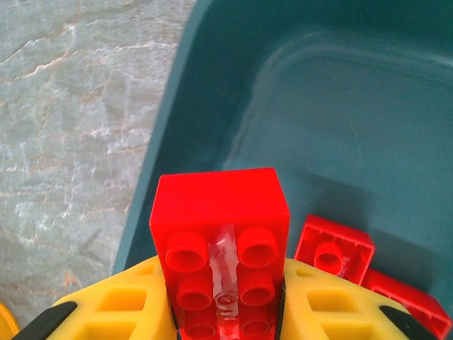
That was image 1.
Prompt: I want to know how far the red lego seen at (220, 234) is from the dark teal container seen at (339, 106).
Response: 11.0 cm

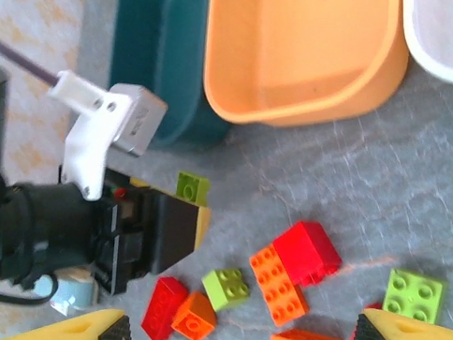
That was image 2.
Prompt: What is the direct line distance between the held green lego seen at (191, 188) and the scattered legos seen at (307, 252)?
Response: 10.7 cm

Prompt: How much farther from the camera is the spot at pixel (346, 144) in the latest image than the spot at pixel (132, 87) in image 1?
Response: 10.2 cm

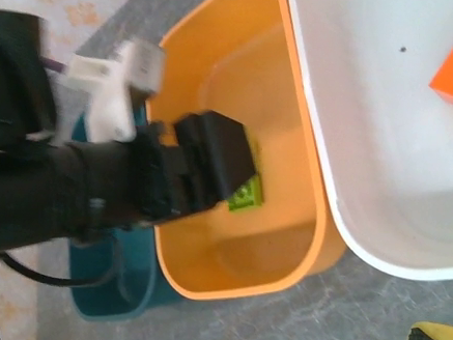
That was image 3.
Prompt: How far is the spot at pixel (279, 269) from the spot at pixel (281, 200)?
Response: 5.6 cm

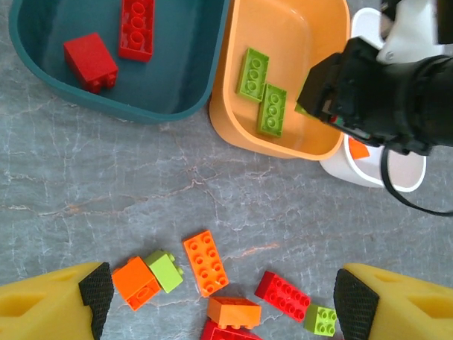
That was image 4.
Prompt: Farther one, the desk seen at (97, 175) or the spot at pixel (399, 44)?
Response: the desk seen at (97, 175)

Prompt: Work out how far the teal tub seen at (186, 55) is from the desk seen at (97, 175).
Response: 16.7 cm

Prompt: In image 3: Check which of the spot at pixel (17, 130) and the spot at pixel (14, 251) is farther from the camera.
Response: the spot at pixel (14, 251)

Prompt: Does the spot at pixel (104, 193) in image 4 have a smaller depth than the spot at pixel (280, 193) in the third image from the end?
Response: yes

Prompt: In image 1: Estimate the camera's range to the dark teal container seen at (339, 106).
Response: 14.4 cm

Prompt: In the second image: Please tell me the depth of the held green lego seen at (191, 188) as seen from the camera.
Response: 30.4 cm

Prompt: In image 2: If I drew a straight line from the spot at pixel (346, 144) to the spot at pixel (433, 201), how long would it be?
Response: 7.9 cm

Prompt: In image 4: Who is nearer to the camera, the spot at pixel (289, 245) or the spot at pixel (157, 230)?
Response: the spot at pixel (157, 230)

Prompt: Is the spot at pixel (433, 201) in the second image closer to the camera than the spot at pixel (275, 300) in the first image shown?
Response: no

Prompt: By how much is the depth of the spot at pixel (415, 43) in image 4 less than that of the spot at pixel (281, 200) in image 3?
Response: 12.3 cm

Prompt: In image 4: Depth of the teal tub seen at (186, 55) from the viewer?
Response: 33.5 cm

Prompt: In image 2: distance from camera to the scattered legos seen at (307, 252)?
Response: 26.6 cm

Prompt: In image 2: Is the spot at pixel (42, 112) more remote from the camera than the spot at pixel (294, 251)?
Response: yes

